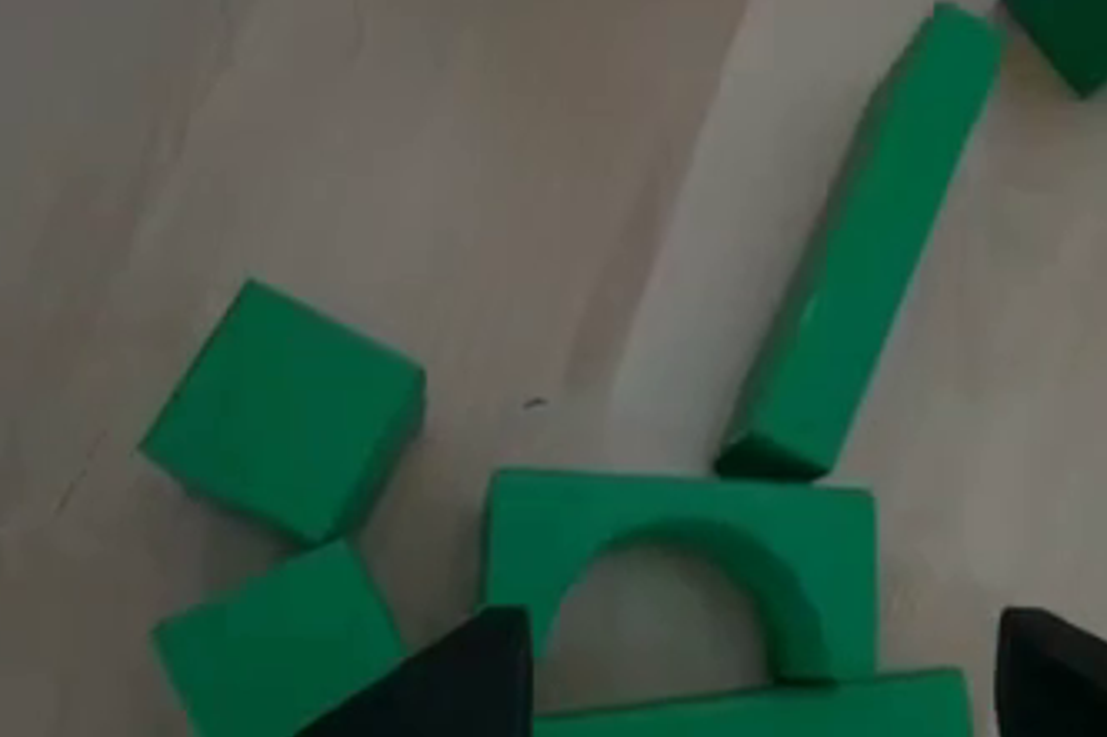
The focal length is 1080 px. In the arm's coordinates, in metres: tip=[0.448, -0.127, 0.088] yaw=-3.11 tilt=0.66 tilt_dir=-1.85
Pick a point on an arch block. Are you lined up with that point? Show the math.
Arch block: at (781, 538)
Where the gripper would land if lowered straight down: (651, 695)
Error right in the image ≈ 0.018 m
Error up in the image ≈ 0.023 m
Image right, in the arm's axes = (cos(yaw), sin(yaw)) = (cos(-3.11), sin(-3.11)) = (-1.000, -0.032)
Image up, in the arm's axes = (-sin(yaw), cos(yaw)) = (0.032, -1.000)
Move = error right × image right + error up × image up = 0.018 × (-1.000, -0.032) + 0.023 × (0.032, -1.000) = (-0.017, -0.024) m
Target = tip + move = (0.448, -0.127) + (-0.017, -0.024) = (0.431, -0.151) m
Length of the move = √((-0.017)² + (-0.024)²) = 0.029 m
Lined up (within 0.02 m)? 0.029 ≥ 0.02, so no
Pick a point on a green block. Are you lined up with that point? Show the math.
Green block: at (811, 375)
Where the gripper would land if lowered straight down: (651, 695)
Error right in the image ≈ 0.027 m
Error up in the image ≈ 0.054 m
Image right, in the arm's axes = (cos(yaw), sin(yaw)) = (cos(-3.11), sin(-3.11)) = (-1.000, -0.032)
Image up, in the arm's axes = (-sin(yaw), cos(yaw)) = (0.032, -1.000)
Move = error right × image right + error up × image up = 0.027 × (-1.000, -0.032) + 0.054 × (0.032, -1.000) = (-0.025, -0.055) m
Target = tip + move = (0.448, -0.127) + (-0.025, -0.055) = (0.423, -0.182) m
Length of the move = √((-0.025)² + (-0.055)²) = 0.060 m
Lined up (within 0.02 m)? 0.060 ≥ 0.02, so no
